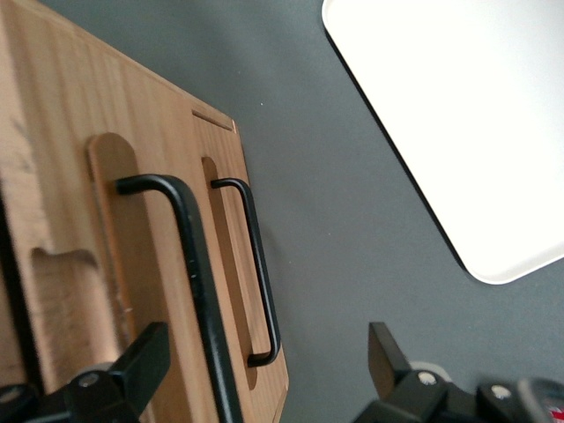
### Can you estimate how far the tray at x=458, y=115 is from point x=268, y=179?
0.226 m

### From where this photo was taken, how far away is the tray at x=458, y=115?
0.370 m

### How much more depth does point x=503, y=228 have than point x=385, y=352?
0.261 m

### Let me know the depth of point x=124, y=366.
0.107 m

